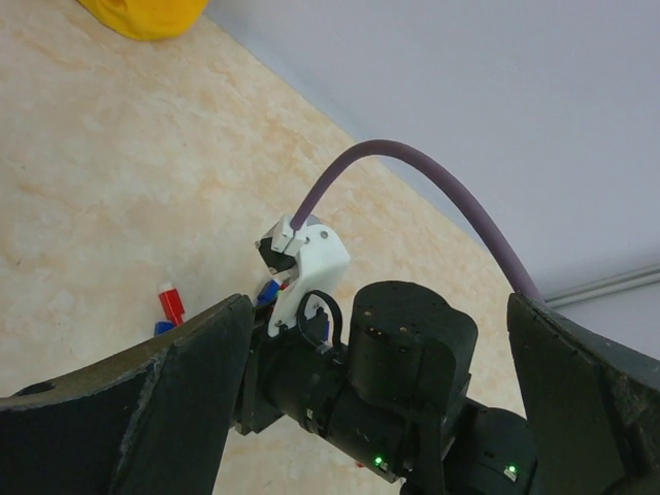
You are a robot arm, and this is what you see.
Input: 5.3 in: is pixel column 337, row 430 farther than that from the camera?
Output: yes
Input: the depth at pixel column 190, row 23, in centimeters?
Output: 49.8 cm
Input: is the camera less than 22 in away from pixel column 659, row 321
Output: no
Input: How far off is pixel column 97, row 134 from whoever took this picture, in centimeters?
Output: 41.6 cm
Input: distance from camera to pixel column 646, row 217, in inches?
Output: 28.1 in
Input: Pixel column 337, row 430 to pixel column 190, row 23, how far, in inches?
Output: 17.6 in
